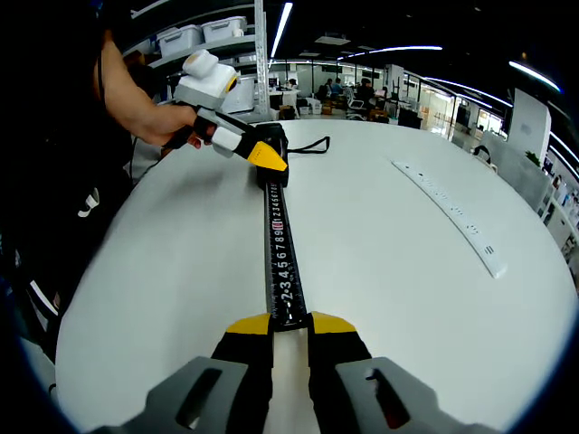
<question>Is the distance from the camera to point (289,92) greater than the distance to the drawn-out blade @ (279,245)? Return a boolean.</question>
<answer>True</answer>
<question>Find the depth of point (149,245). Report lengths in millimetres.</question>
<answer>188 millimetres</answer>
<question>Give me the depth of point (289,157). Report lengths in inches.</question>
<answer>14.1 inches</answer>
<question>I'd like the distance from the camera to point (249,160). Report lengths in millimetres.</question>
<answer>220 millimetres</answer>
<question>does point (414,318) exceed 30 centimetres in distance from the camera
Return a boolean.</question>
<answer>False</answer>
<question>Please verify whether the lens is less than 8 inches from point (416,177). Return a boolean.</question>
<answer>False</answer>
